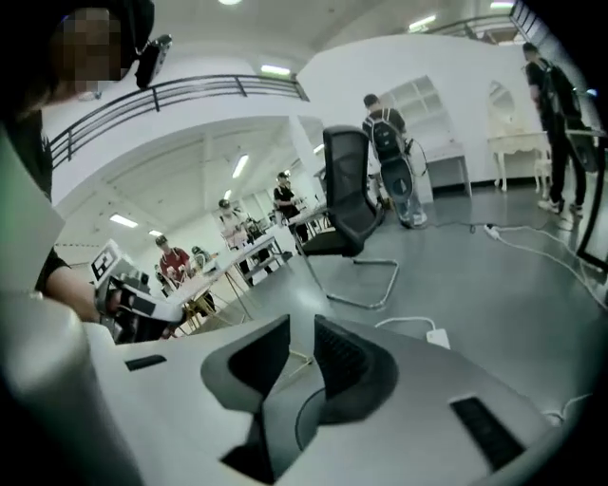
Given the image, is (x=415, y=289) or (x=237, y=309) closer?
(x=415, y=289)

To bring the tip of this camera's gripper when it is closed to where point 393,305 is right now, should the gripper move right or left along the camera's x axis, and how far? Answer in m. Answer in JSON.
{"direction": "right", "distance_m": 0.559}

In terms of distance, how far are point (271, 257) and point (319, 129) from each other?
4526mm

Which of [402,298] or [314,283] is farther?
[314,283]

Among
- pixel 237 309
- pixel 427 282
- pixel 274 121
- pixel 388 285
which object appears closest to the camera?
pixel 427 282

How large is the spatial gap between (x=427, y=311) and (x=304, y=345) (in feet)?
2.390

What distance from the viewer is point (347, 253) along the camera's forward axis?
0.739m

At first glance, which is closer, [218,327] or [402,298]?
[402,298]

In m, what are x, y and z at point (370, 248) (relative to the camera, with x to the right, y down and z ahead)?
(0.743, 0.016, 1.466)

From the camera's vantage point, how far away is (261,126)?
101.01 inches

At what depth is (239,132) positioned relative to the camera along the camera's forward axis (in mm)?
2379

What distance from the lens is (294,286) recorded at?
1.459 m

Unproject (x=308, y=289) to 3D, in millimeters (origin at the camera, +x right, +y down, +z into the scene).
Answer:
(55, 398, 1314)

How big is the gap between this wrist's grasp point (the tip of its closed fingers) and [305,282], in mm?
1373

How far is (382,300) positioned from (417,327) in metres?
0.268

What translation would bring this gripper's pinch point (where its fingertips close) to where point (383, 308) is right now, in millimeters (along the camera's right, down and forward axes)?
(497, 324, 656)

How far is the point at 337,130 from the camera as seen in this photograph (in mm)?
486

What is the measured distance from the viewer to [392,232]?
154.5 cm

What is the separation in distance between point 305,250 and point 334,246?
244mm

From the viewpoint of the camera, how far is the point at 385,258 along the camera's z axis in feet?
3.912

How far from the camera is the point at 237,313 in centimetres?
140.0

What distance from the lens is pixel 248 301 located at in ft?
5.128

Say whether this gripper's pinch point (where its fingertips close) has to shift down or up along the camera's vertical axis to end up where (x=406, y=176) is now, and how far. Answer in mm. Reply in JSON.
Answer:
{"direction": "up", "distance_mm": 815}

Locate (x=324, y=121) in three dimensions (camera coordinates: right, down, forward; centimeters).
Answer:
(49.8, -282.3, 261.9)

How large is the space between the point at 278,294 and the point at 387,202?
2211 millimetres

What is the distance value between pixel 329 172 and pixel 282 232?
176.82 inches

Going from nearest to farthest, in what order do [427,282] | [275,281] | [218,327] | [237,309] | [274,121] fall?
[427,282]
[218,327]
[237,309]
[275,281]
[274,121]
